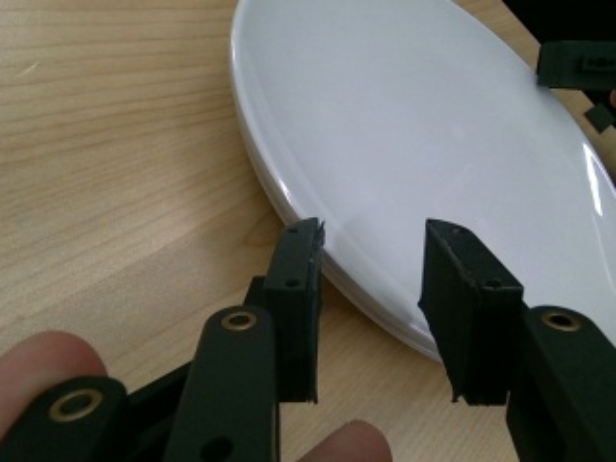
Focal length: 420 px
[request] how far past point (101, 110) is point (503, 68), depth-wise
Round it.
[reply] About 9 centimetres.
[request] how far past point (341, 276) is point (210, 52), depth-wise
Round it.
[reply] About 6 centimetres.
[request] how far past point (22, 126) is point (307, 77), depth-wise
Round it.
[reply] About 4 centimetres.
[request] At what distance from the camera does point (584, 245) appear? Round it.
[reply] Somewhere near 19 centimetres.
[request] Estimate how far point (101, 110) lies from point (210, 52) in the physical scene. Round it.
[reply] I'd say 5 centimetres.
